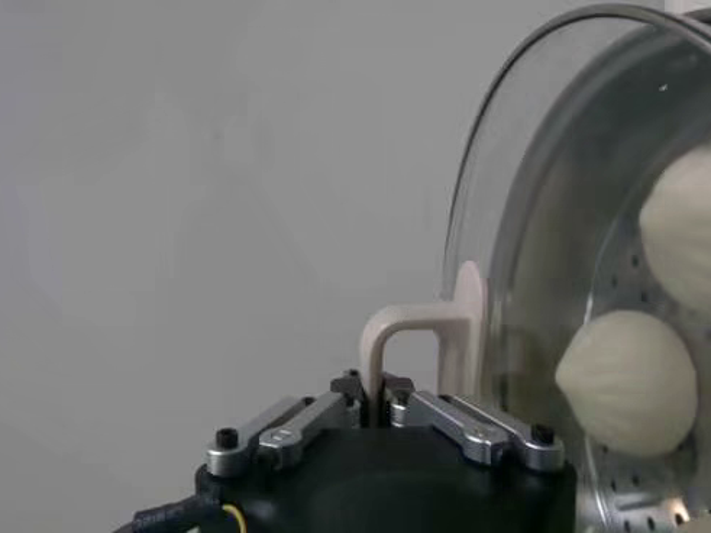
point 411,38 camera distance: 18.6 inches
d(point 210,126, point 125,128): 3.4 inches
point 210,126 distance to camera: 18.7 inches
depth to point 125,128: 18.6 inches
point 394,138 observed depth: 19.0 inches
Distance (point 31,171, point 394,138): 14.6 inches
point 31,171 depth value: 18.6 inches
